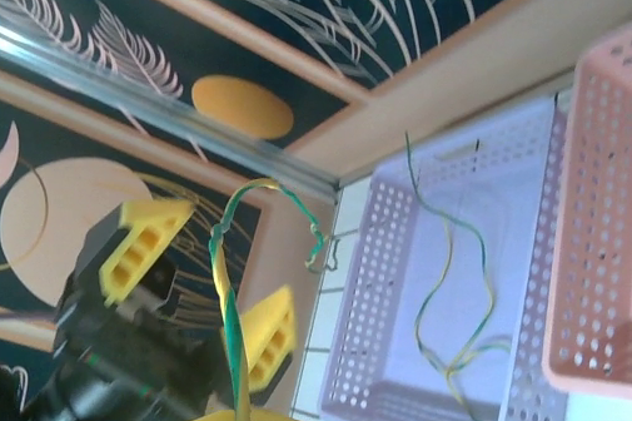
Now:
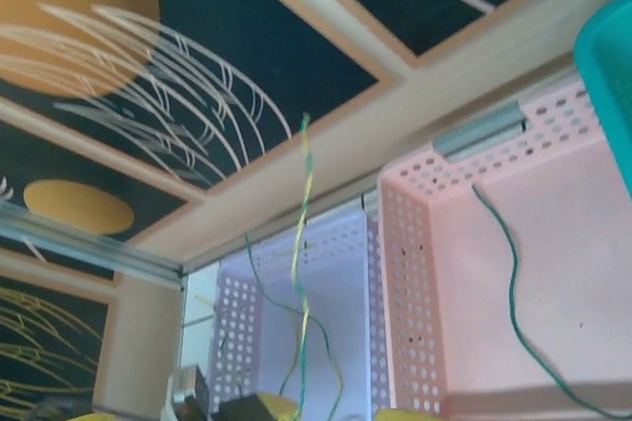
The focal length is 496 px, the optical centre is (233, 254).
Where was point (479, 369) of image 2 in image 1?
out of view
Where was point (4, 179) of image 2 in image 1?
[175, 75]
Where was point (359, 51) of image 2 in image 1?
out of view
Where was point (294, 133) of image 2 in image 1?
[479, 14]
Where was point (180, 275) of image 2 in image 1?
[336, 188]
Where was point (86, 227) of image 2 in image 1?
[247, 130]
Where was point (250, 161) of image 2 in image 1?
[423, 52]
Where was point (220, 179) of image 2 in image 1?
[387, 76]
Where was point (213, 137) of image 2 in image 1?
[382, 22]
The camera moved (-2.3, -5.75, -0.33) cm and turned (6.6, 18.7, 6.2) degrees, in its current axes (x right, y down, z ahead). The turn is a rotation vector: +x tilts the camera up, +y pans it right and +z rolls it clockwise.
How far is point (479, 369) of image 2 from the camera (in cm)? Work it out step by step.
In image 1: out of view, so can't triangulate
Depth by eye: about 45.3 cm
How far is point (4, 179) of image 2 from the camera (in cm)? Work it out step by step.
In image 1: (175, 75)
Lens distortion: small
Corrected for the turn = (175, 75) rotated by (-6.6, -18.7, -6.2) degrees = (-15, 140)
Shift in y = 140 - 179 = -39 px
Pixels from centre = 140 - 254 = -114 px
Depth = (focal length * move down - pixels from centre * move ahead) / shift = (496 * (-5.75) - (-114) * (-0.33)) / (-39) = (-2852 - 37.62) / (-39) = -2889.62 / (-39) = 74.1 cm
